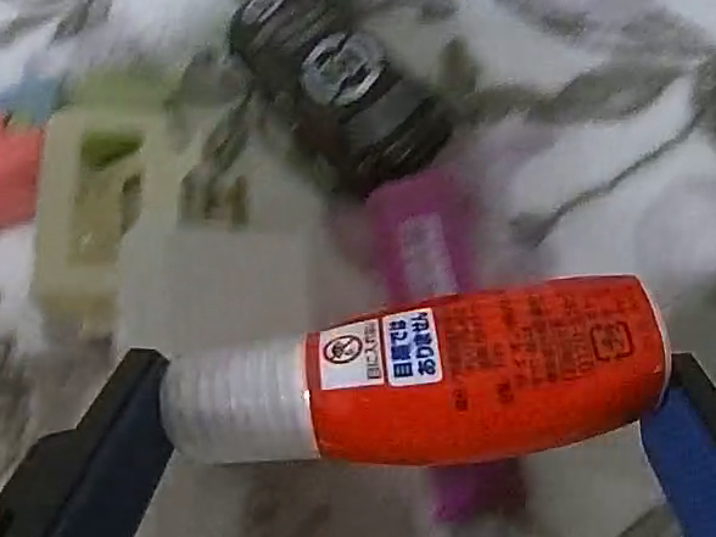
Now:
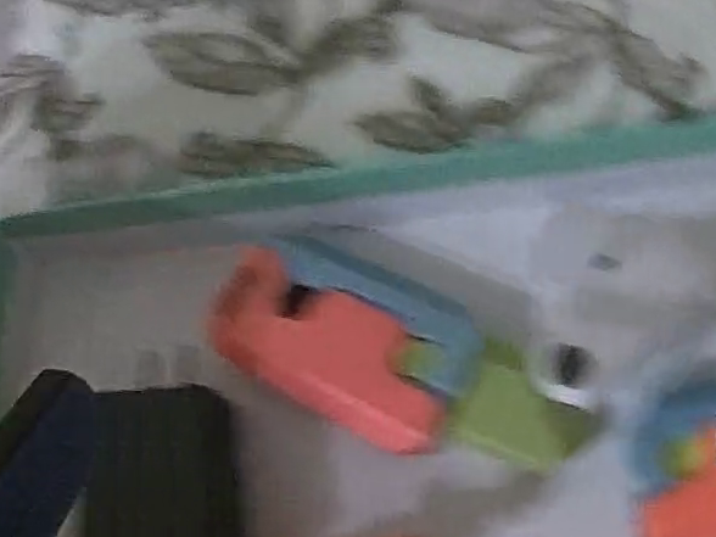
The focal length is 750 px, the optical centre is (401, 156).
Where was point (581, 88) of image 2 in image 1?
out of view
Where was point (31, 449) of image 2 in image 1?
on the gripper
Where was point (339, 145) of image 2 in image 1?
out of view
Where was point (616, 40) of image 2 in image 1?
out of view
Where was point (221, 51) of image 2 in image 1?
out of view
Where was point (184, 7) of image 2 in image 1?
out of view
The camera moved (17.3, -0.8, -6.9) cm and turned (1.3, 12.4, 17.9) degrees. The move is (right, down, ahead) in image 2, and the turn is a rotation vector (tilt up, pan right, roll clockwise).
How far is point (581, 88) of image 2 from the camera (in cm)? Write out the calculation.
Same point in image 1: out of view, so can't triangulate
Depth by eye: about 24.4 cm
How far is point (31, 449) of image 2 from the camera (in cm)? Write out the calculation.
Same point in image 1: it moves with the camera, so can't triangulate
Depth by eye: about 8.3 cm
